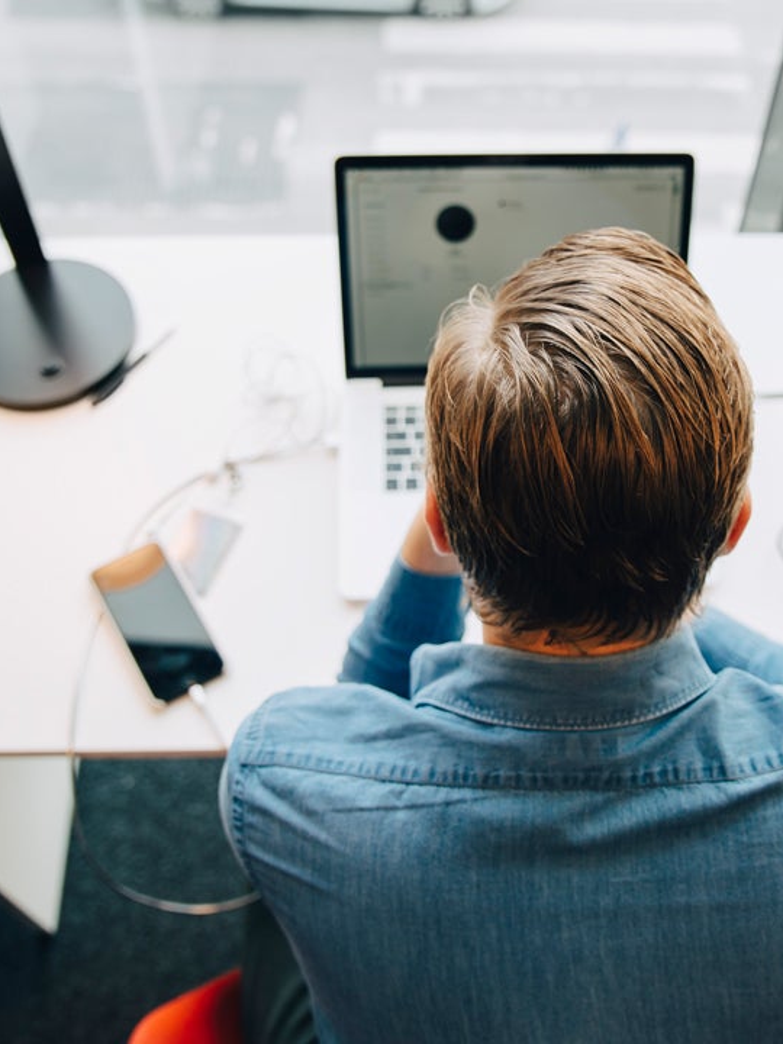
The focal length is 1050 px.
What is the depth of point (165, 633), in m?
1.09
